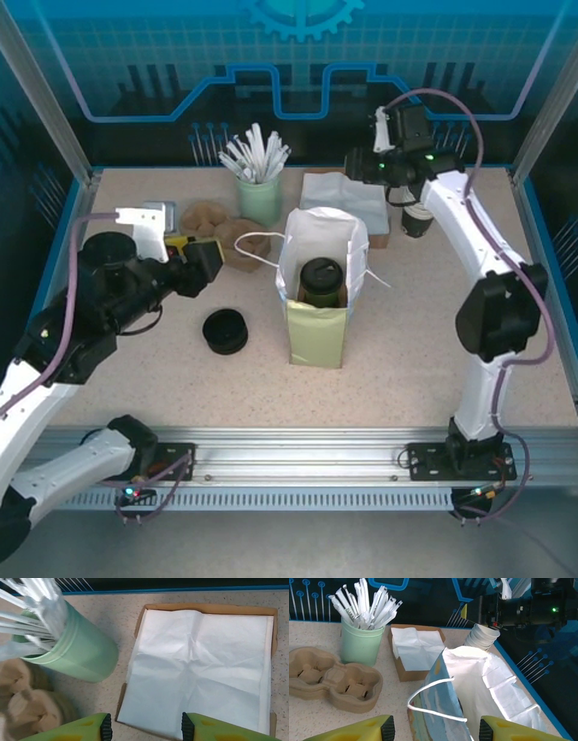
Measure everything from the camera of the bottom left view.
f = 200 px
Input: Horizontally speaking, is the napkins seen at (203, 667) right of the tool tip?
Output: Yes.
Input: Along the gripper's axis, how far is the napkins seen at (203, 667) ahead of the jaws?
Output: 18.6 cm.
